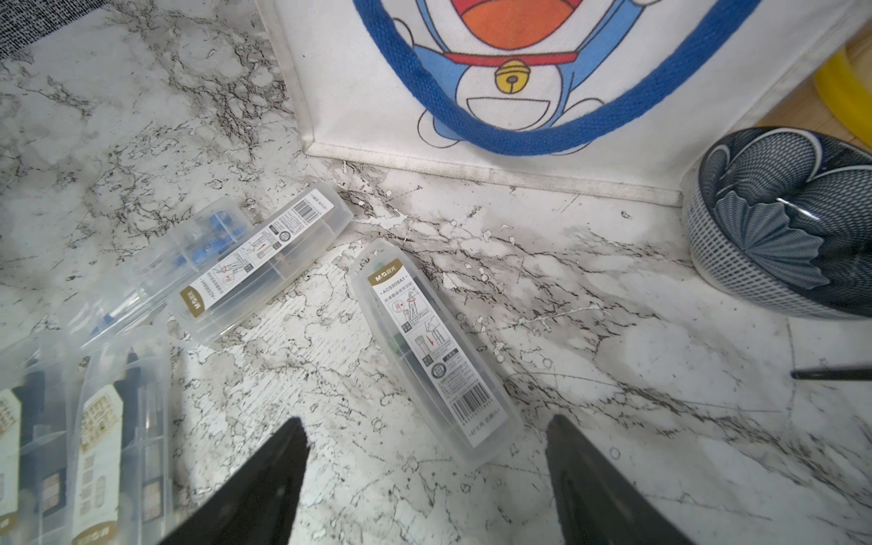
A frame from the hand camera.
Determine whether the white label at pixel 464,392 is wider than 3.7 cm. Reply YES or NO.
NO
Tell me the distance between the camera and the canvas bag at pixel 564,95.
around 18 cm
